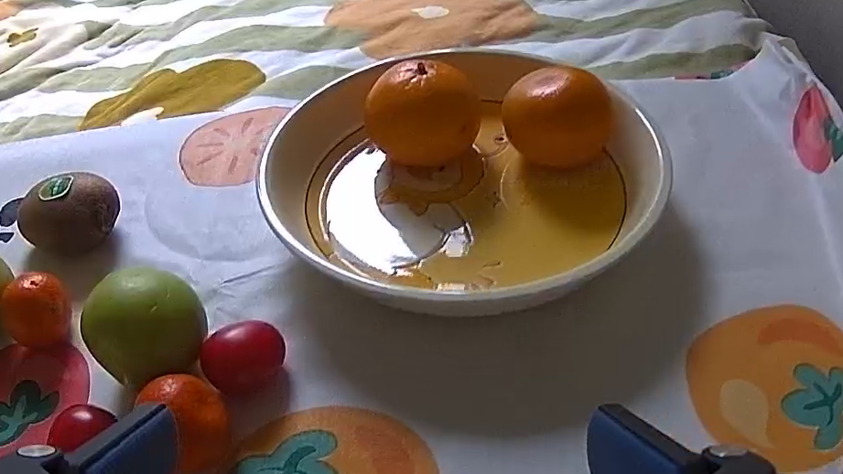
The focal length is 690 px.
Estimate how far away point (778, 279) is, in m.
0.28
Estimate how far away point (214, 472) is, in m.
0.25
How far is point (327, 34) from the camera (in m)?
0.89
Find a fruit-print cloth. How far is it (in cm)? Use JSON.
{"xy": [788, 317], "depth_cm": 26.7}
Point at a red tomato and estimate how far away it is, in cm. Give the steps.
Position in the image: (243, 358)
Edges: (201, 370), (284, 343)
Size in the image = √((284 - 201)² + (370 - 343)²) = 87 px
Real size ≈ 3.5 cm
Distance = focal length × real size / size in the image = 690 × 3.5 / 87 = 27.8 cm
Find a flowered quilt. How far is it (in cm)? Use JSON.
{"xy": [188, 23], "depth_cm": 100.4}
